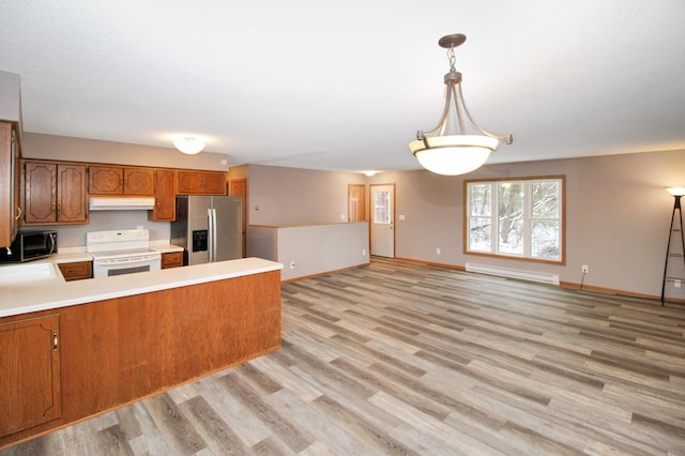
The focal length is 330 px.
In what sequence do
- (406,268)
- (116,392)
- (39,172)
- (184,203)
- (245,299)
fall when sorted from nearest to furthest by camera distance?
(116,392) → (245,299) → (39,172) → (184,203) → (406,268)

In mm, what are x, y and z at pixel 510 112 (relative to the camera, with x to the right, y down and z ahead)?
(1538, -1056, 3059)

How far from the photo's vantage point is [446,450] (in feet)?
6.74

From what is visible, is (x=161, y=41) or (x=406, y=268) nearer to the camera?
(x=161, y=41)

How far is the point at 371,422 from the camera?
2.32m

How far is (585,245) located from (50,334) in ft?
23.8

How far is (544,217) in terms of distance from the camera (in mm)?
6395

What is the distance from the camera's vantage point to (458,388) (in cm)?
276

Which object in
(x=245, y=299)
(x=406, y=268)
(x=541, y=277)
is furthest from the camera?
(x=406, y=268)

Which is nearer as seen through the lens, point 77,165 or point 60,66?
point 60,66

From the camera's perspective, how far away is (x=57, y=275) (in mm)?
3066

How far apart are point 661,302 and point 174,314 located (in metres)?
6.70

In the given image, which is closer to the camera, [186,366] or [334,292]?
[186,366]

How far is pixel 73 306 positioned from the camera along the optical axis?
2273 millimetres

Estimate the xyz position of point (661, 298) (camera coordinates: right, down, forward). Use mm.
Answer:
(4863, 1067, 5070)

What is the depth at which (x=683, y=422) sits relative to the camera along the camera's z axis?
2.33 metres

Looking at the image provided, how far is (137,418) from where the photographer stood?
2357mm

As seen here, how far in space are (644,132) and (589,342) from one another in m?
2.48

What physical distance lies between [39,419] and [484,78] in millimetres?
3697

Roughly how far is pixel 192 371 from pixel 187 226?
262 cm

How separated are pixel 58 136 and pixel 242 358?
142 inches

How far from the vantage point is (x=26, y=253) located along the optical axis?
3676mm

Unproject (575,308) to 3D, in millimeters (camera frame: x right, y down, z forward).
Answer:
(3366, 1168, 4816)
